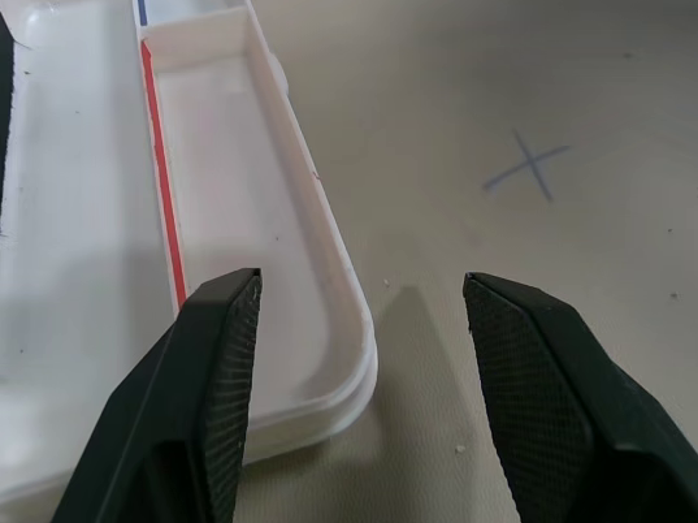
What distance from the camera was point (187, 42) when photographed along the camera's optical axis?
0.586 feet

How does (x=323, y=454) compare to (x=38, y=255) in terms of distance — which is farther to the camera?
(x=38, y=255)

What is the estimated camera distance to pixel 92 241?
14.3cm

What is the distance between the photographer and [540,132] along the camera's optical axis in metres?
0.166

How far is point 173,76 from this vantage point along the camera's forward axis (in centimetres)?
18.7

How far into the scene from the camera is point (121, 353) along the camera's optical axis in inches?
4.96

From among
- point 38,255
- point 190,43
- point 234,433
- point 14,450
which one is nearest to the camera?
point 234,433

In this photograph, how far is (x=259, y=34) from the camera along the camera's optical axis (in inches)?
6.78

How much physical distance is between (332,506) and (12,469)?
0.226 ft

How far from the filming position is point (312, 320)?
5.30 inches

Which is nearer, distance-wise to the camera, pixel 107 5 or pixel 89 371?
pixel 89 371

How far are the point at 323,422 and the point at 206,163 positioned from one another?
9.3 centimetres

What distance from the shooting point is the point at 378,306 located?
0.131 m

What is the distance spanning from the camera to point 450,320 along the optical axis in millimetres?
127

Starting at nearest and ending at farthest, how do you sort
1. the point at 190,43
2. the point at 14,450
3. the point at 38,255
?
the point at 14,450 → the point at 38,255 → the point at 190,43

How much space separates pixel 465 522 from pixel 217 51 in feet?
0.550

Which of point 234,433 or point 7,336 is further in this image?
point 7,336

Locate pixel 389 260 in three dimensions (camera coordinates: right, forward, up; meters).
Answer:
(0.010, 0.137, 0.000)

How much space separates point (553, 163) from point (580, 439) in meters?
0.113

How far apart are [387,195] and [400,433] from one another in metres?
0.067

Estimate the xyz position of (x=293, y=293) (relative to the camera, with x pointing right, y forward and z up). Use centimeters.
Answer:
(-1.5, 13.7, -0.8)

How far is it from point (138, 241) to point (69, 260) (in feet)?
0.065

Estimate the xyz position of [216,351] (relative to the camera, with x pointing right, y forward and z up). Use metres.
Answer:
(-0.018, 0.069, -0.012)
